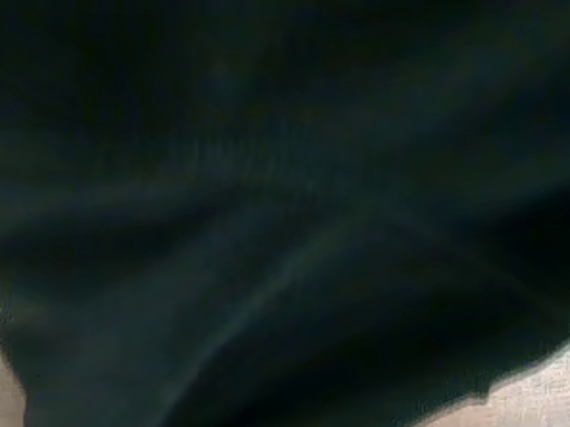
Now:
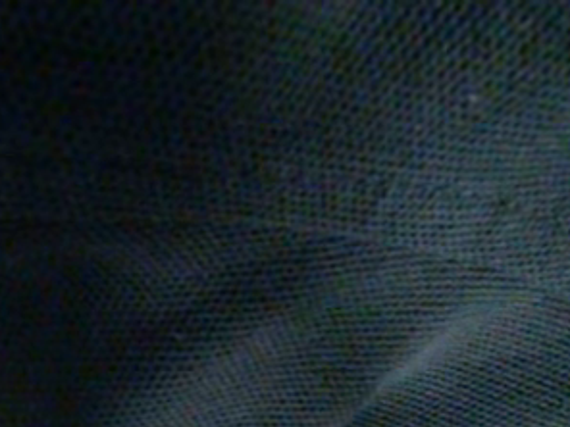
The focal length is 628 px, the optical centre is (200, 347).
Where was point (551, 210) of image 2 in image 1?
[371, 162]
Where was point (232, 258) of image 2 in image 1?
[202, 189]
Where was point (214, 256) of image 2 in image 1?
[193, 188]
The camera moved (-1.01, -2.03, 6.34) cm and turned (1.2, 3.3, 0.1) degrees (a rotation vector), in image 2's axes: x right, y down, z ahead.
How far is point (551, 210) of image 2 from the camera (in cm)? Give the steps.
Match in image 1: (371, 162)
Lens distortion: small
Corrected for the turn = (371, 162) rotated by (-1.2, -3.3, -0.1) degrees = (332, 178)
Shift in x = 332 - 551 = -219 px
Pixels from centre = 332 - 200 = 132 px
Depth = (focal length × move right - pixels from centre × move ahead) / shift = (628 × (-1.01) - 132 × 6.34) / (-219) = (-634.28 - 836.88) / (-219) = -1471.16 / (-219) = 6.7 cm
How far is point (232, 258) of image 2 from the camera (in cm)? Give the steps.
Match in image 1: (202, 189)
Lens distortion: small
Corrected for the turn = (202, 189) rotated by (-1.2, -3.3, -0.1) degrees = (166, 203)
Shift in x = 166 - 232 = -66 px
Pixels from centre = 166 - 200 = -34 px
Depth = (focal length × move right - pixels from centre × move ahead) / shift = (628 × (-1.01) - (-34) × 6.34) / (-66) = (-634.28 - (-215.56)) / (-66) = -418.72 / (-66) = 6.3 cm
